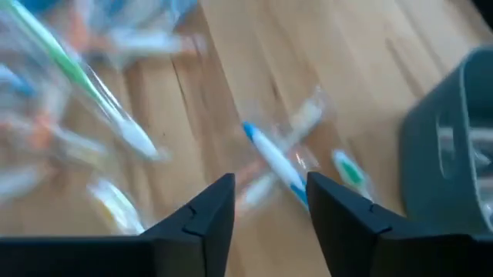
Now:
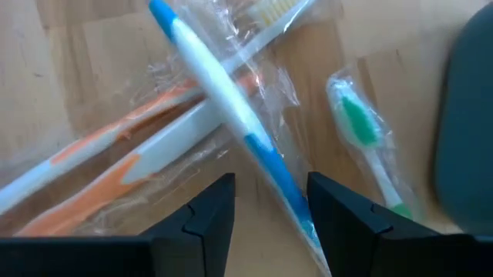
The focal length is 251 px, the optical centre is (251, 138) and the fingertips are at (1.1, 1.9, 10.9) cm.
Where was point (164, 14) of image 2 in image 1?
[248, 128]
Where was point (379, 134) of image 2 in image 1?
[363, 177]
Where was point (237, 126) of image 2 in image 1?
[287, 180]
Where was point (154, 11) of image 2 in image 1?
[244, 127]
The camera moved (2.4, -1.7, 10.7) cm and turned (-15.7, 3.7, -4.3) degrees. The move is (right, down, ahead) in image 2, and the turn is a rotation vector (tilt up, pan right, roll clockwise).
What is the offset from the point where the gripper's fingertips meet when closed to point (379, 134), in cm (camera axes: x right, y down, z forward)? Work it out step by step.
Match in image 1: (363, 177)
Lens distortion: small
Without the rotation = (363, 177) rotated by (15.7, -3.7, 4.3) degrees = (343, 115)
Parallax in x = 343 - 379 = -36 px
Pixels from centre = 343 - 251 = 92 px
Depth = (focal length × move right - pixels from centre × move ahead) / parallax = (251 × 2.4 - 92 × 10.7) / (-36) = (602.4 - 984.4) / (-36) = -382 / (-36) = 10.6 cm
Right of the camera = (x - centre x) × depth / focal length = (379 - 251) × 10.6 / 251 = 5.4 cm
Down from the camera = (y - centre y) × depth / focal length = (134 - 138) × 10.6 / 251 = -0.2 cm
Offset = (right, down, depth) - fingertips = (5.4, -0.2, 10.6) - (1.1, 1.9, 10.9) = (4.3, -2.1, -0.3) cm
Would the fingertips close on that exact spot? no
